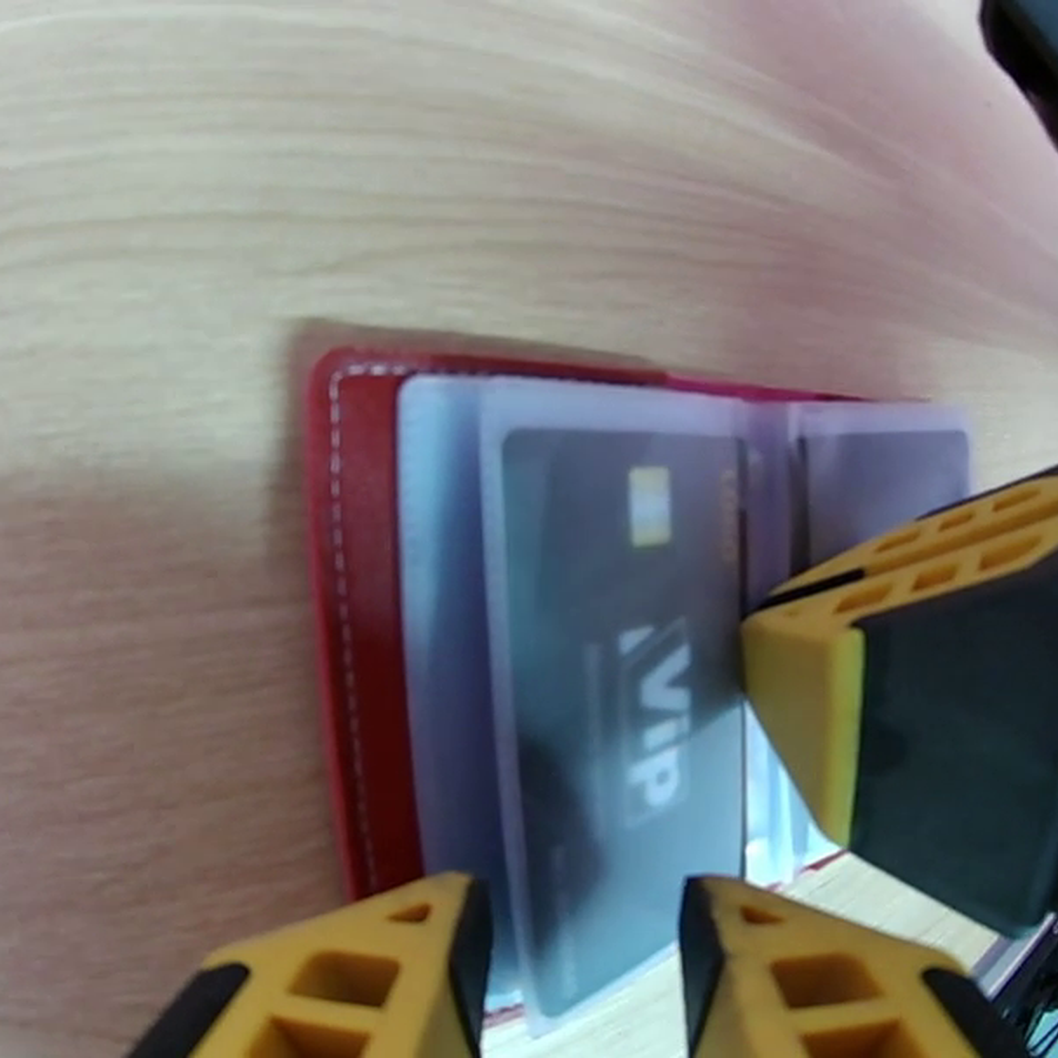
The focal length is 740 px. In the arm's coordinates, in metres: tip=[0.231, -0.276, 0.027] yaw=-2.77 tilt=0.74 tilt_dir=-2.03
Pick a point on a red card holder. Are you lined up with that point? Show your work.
Red card holder: pixel (348, 611)
Going straight down, the gripper lands at: (543, 873)
Error right in the image ≈ -0.025 m
Error up in the image ≈ 0.040 m
Image right, in the arm's axes = (cos(yaw), sin(yaw)) = (cos(-2.77), sin(-2.77)) = (-0.932, -0.363)
Image up, in the arm's axes = (-sin(yaw), cos(yaw)) = (0.363, -0.932)
Move = error right × image right + error up × image up = -0.025 × (-0.932, -0.363) + 0.040 × (0.363, -0.932) = (0.038, -0.028) m
New position = tip + move = (0.231, -0.276) + (0.038, -0.028) = (0.269, -0.304) m
Length of the move = √(0.038² + (-0.028)²) = 0.047 m
Lined up (within 0.02 m)? 0.047 ≥ 0.02, so no
